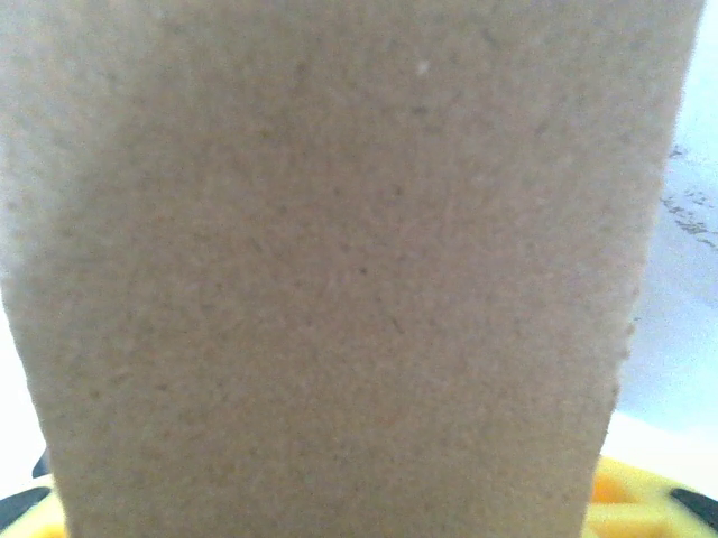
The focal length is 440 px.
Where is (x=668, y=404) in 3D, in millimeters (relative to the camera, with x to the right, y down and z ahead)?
(89, 38, 125)

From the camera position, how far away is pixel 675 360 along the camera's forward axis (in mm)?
120

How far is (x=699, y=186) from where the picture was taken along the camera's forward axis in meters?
0.10

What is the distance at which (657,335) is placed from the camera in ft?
0.40

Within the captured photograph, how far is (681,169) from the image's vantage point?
10.5 centimetres

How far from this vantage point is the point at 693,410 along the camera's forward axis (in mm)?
118

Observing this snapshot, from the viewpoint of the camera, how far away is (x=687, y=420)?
12.1cm

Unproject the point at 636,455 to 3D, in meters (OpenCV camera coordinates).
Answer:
(0.090, 0.059, 0.141)

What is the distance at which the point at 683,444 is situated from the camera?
12.4 cm

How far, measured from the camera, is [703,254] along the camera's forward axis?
0.11 metres

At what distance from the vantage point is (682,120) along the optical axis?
0.336 feet
